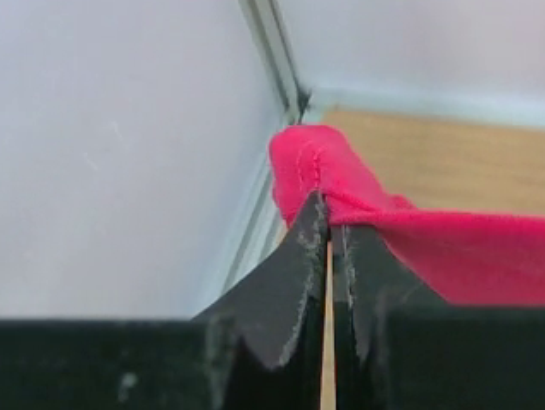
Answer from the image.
Relative to the camera, pixel (305, 289) sits at a depth of 10 centimeters.
Measured from the camera, pixel (179, 198) is 65 centimeters away.
Judging by eye, pixel (441, 71) is 71 centimeters from the camera.
The distance between the lens and pixel (132, 205) is 58 centimeters.
A string stretched from pixel (132, 205) to pixel (379, 11) would measure 31 centimeters.
Pixel (379, 11) lies at roughly 67 centimeters from the camera.
As for pixel (95, 184) and pixel (2, 182), the farther away is pixel (95, 184).
